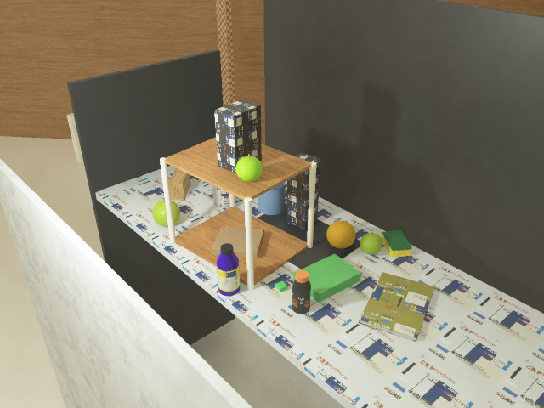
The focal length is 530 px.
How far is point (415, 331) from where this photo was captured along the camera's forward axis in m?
1.173

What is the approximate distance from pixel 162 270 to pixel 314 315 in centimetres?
99.8

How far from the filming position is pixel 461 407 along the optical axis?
1016 millimetres

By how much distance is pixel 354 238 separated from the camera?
4.709ft

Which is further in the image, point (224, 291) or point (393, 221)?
point (393, 221)

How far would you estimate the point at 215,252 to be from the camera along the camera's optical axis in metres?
1.416

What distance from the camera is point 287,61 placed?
1.939 metres

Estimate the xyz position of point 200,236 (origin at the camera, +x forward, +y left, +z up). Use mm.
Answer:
(1500, 205, -93)

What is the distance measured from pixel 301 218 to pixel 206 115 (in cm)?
62.9

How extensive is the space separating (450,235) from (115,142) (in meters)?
1.118

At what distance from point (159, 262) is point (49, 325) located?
49.3 cm

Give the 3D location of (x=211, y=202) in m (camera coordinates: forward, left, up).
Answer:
(1.678, 0.194, 0.004)

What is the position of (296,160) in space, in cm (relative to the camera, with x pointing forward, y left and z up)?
(135.3, -6.2, 11.3)

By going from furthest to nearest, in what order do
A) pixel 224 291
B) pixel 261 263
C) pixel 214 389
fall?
pixel 261 263
pixel 224 291
pixel 214 389

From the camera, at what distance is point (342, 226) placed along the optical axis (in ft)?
4.682

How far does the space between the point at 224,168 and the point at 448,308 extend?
638 mm

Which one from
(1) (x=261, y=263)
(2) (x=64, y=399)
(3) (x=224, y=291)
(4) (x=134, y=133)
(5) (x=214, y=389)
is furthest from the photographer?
(2) (x=64, y=399)

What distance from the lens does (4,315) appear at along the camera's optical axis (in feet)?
8.319

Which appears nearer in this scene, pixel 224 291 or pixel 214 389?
pixel 214 389

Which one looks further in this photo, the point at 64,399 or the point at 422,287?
the point at 64,399

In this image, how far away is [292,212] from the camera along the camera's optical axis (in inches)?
60.71

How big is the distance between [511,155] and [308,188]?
0.552 meters

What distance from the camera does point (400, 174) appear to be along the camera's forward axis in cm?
172.2
